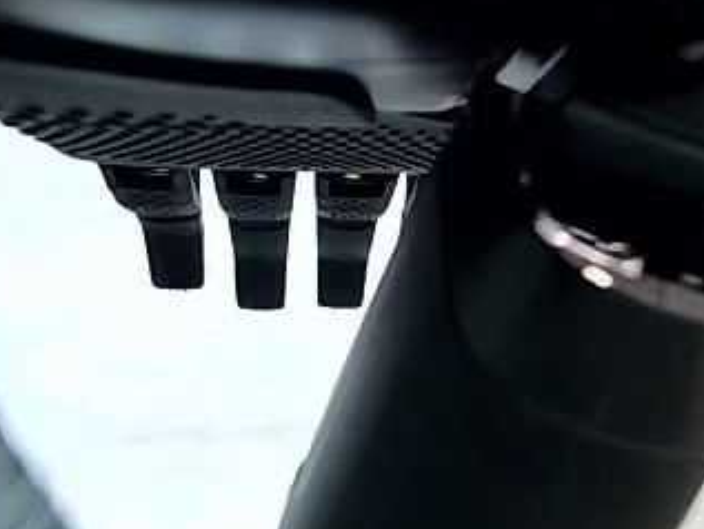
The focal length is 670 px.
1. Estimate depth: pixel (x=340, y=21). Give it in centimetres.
Approximately 6.0 centimetres
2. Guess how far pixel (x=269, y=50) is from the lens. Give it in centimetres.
Approximately 6.3 centimetres
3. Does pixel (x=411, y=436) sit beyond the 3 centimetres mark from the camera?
Yes
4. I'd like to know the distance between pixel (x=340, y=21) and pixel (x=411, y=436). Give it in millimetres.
Approximately 39 millimetres
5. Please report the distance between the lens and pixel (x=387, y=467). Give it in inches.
Approximately 2.7 inches
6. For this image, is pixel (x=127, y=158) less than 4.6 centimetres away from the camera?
No
